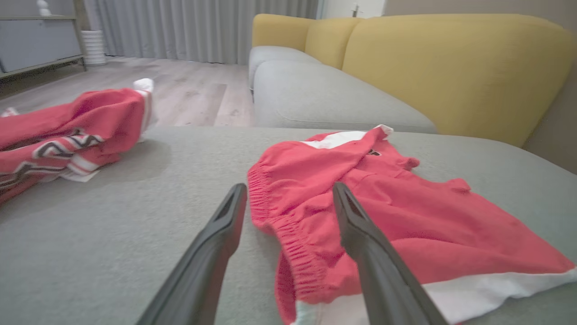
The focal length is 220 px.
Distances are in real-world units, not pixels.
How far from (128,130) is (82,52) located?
9.608 ft

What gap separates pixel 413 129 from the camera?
682 millimetres

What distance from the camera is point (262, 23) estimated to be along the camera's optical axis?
242.6 centimetres

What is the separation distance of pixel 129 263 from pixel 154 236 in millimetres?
28

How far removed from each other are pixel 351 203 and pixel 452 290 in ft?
0.55

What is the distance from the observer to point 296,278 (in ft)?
0.43

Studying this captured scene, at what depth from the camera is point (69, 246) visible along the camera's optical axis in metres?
0.18

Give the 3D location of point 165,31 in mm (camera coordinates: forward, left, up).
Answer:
(2995, 1727, 1975)

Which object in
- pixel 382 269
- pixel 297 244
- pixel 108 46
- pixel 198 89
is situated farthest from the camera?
pixel 108 46

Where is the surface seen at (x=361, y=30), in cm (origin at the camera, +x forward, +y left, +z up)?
(133.5, -44.8, 87.3)

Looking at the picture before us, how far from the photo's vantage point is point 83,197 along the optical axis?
22.5cm

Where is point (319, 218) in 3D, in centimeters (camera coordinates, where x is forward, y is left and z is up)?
(17.9, -2.5, -3.7)

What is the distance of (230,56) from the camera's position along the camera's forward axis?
3287 millimetres

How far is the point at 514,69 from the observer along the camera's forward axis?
0.58m

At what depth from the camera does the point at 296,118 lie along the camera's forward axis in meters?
0.62

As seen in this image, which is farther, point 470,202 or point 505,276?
point 470,202

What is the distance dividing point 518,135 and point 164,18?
3.86 metres

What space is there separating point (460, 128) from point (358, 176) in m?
0.68

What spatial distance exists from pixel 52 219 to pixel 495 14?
43.41 inches

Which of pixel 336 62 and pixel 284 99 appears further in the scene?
pixel 336 62

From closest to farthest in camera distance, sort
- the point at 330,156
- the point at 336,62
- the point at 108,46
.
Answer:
the point at 330,156 → the point at 336,62 → the point at 108,46

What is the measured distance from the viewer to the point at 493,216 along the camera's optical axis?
0.782 ft

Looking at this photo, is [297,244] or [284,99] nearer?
[297,244]
